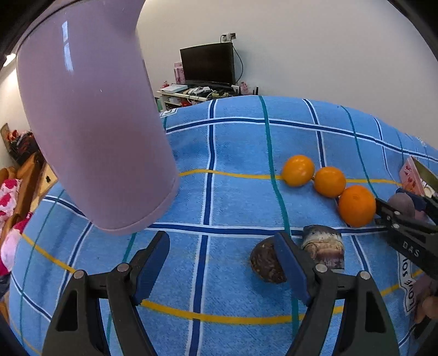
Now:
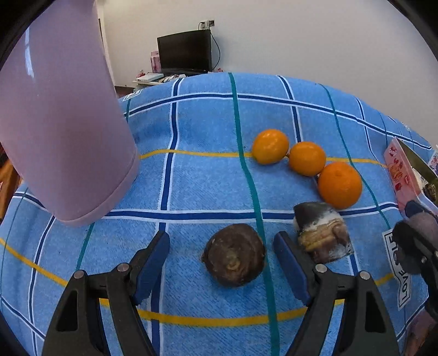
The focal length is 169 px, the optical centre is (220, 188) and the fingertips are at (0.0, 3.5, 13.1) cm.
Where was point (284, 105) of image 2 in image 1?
[310, 130]
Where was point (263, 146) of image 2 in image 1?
[292, 171]
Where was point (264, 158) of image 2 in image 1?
[293, 182]
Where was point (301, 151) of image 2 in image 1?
[325, 176]
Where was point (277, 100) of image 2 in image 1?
[304, 125]
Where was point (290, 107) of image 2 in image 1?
[315, 132]
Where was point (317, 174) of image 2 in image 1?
[338, 195]
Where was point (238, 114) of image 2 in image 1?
[269, 139]
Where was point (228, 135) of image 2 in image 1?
[261, 158]
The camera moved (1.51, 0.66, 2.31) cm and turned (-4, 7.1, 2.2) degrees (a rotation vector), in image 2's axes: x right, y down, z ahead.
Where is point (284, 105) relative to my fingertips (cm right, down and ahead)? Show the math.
In image 1: (310, 130)
Lens distortion: too large to triangulate
Estimated depth: about 19.0 cm
Right of the camera: about 8.4 cm
Down from the camera: about -10.9 cm
Offset = (right, down, depth) - fingertips = (8.4, -10.9, 19.0) - (0.0, 3.5, 13.1) = (8.4, -14.4, 5.9) cm
Would closing now pinch that exact spot? no
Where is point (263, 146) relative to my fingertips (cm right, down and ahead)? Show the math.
In image 1: (292, 171)
Lens distortion: small
Without the rotation = (292, 171) rotated by (4, -7.1, -2.2) degrees = (268, 158)
Disparity in y = 158 - 146 = 12 px
Pixels from centre = 158 - 188 = -30 px
Depth = (focal length * move down - pixels from centre * move ahead) / disparity = (169 * 0.66 - (-30) * 2.31) / 12 = (111.54 - (-69.3)) / 12 = 180.84 / 12 = 15.1 cm
Right of the camera: about 4.0 cm
Down from the camera: about -3.9 cm
Offset = (right, down, depth) - fingertips = (4.0, -3.9, 15.1) - (0.0, 3.5, 13.1) = (4.0, -7.4, 2.0) cm
Would closing now pinch that exact spot? no
